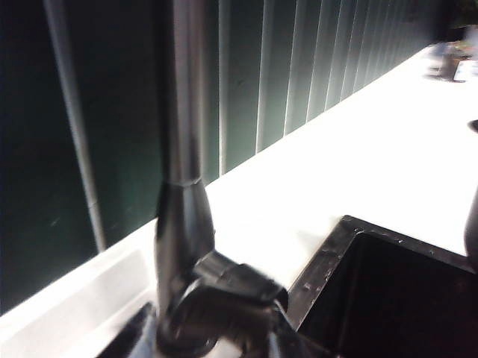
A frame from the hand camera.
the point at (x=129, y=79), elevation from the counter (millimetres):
188
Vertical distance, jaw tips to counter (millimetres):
168
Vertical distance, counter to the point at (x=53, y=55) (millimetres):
211
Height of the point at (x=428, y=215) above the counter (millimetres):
0
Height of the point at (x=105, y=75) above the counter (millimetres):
194
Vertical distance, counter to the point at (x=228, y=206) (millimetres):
24
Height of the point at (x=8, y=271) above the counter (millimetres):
91
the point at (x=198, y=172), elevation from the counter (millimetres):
153
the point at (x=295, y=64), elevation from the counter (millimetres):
160
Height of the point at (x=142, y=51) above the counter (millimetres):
205
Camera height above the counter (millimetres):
248
